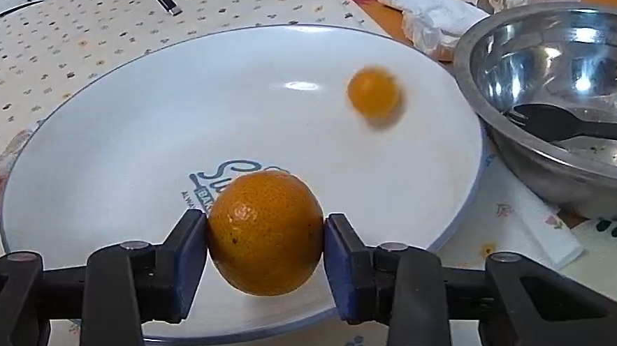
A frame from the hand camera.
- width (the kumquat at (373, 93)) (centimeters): 2.7
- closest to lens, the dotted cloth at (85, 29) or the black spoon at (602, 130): black spoon
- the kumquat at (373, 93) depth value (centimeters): 24.4
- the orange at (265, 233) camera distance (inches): 4.9
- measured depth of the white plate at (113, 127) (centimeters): 27.0
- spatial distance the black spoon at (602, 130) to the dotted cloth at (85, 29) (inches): 17.0
